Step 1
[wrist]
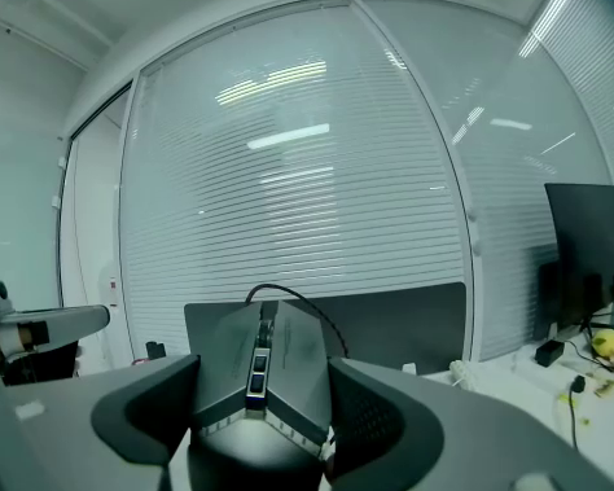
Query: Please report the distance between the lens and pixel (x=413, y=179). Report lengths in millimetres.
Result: Estimated at 504 mm.
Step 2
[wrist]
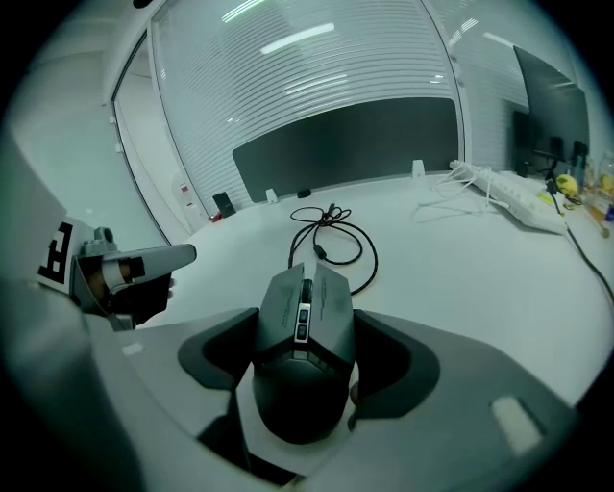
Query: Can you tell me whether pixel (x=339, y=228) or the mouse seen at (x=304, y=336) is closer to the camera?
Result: The mouse seen at (x=304, y=336) is nearer the lens.
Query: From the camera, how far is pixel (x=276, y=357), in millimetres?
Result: It's 75 mm away.
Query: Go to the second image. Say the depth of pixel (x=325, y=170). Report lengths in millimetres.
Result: I'd estimate 443 mm.
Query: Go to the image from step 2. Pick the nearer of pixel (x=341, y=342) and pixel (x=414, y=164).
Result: Looks like pixel (x=341, y=342).
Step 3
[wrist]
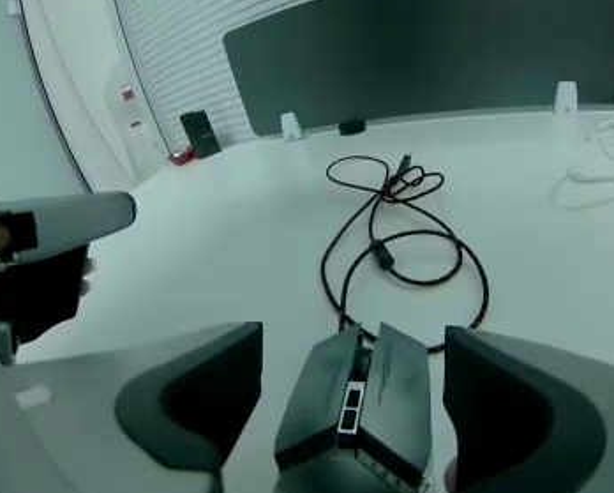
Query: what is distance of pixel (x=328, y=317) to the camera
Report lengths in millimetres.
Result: The camera is 183 mm from pixel (x=328, y=317).
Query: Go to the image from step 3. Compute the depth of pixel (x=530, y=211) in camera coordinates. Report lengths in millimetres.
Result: 179 mm from the camera.
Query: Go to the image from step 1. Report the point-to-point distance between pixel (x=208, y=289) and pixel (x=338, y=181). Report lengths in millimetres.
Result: Around 487 mm, point to point.
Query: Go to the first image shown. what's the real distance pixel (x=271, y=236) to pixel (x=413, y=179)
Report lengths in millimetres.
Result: It comes to 413 mm.
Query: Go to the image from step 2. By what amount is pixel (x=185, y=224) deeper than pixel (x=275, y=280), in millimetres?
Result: 1447 mm.
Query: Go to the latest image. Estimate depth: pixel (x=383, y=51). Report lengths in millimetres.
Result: Close to 356 mm.
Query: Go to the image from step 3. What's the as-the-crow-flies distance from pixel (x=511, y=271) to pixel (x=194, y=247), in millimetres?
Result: Best guess: 313 mm.
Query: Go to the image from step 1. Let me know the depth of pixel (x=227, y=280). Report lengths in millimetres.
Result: 526 mm or so.
